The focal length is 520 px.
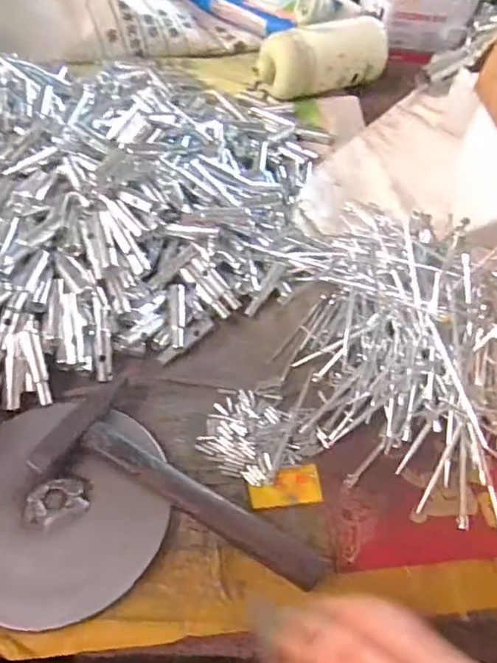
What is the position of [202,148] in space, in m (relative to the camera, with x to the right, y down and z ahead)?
(-0.040, -0.160, 0.453)

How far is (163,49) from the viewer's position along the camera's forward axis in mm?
595

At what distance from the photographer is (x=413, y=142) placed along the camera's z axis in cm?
56.9

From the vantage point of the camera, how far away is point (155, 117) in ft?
1.412

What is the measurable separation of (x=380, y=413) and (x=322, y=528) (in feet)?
0.284

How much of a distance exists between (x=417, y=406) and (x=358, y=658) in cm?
17.3

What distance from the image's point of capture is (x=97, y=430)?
1.038ft

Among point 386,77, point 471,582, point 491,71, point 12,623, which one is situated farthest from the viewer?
point 386,77

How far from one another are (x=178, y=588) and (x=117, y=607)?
33 millimetres

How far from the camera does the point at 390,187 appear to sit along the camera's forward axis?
20.50 inches

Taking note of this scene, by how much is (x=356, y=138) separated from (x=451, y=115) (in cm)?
10.2

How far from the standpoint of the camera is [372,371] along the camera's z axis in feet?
1.177

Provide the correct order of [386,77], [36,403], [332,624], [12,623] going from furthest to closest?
[386,77] > [36,403] > [12,623] > [332,624]

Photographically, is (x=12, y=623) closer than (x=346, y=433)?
Yes

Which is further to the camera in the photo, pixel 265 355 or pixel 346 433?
pixel 265 355

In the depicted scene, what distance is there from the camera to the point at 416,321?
353 millimetres

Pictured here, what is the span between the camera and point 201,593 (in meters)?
0.286

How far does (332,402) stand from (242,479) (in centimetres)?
8.0

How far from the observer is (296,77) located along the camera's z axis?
0.559m

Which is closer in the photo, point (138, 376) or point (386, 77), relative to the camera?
point (138, 376)

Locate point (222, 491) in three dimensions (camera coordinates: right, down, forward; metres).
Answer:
(-0.016, 0.099, 0.323)

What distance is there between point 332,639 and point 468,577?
0.129m

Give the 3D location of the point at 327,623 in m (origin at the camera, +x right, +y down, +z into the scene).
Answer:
(0.033, 0.124, 0.221)
